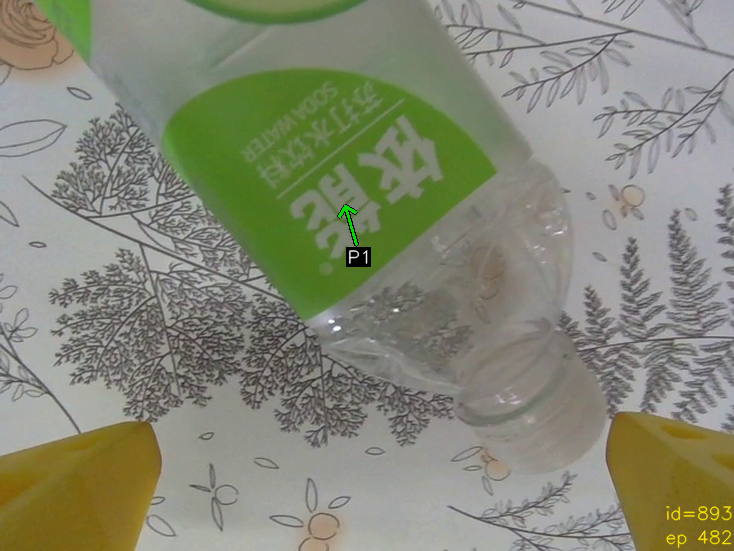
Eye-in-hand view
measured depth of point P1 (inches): 2.9
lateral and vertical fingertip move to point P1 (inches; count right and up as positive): -0.2, +2.0
